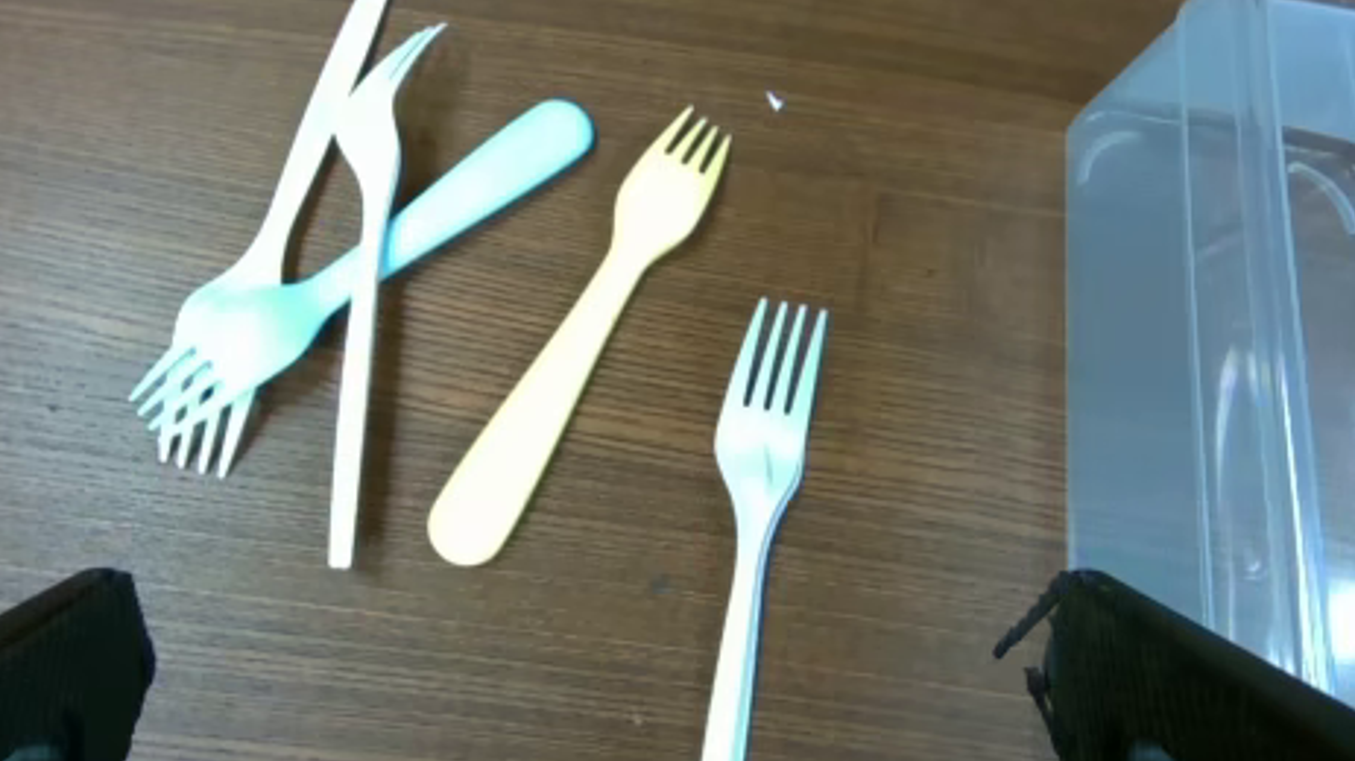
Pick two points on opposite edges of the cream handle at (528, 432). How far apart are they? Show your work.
Actual span ≈ 10.5 cm
Opposite edges: (445, 558), (643, 261)
Span in pixels = sqrt((643 - 445)^2 + (558 - 261)^2) = 357 px
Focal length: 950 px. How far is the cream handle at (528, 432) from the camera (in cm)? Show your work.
Depth = focal length * actual span / span in pixels = 950 * 10.5 / 357 = 27.9 cm
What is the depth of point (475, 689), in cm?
25.3
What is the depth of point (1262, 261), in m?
0.21
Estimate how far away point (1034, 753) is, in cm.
26.0
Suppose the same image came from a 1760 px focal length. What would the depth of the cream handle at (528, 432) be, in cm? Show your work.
Depth = focal length * actual span / span in pixels = 1760 * 10.5 / 357 = 51.8 cm
